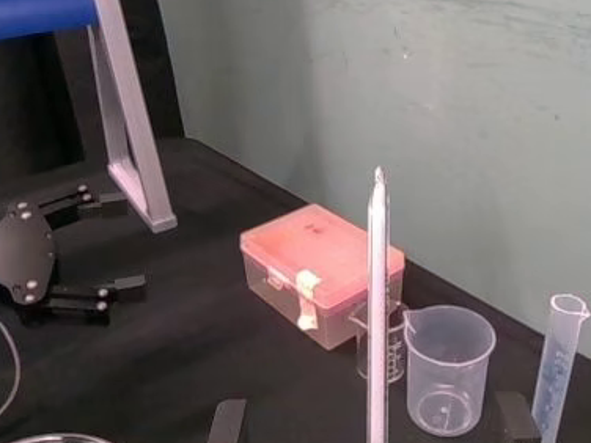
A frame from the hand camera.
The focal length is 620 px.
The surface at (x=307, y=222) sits 53.7 cm from the camera.
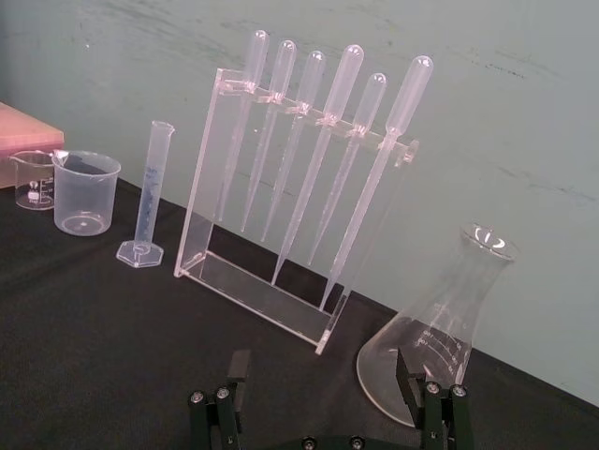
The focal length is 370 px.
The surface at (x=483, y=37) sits 51.4 cm from the camera.
